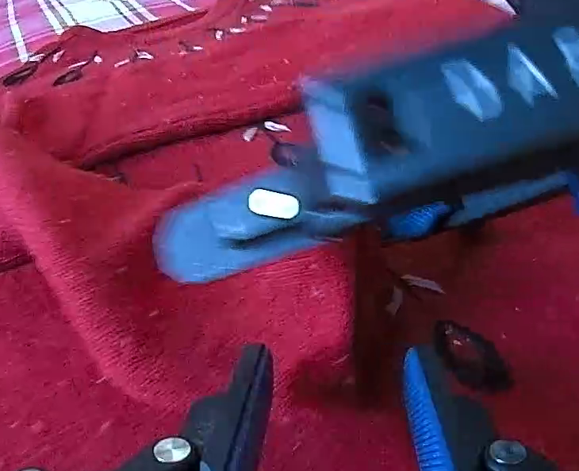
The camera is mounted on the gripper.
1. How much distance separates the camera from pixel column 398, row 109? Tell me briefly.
64mm, roughly.
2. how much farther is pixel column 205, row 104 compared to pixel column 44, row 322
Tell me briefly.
99mm.
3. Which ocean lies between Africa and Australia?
The Indian Ocean
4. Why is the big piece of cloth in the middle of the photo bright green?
The cloth isn't green; it is red.
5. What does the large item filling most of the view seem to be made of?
Soft fabric
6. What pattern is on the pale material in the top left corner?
Checks or crossing lines
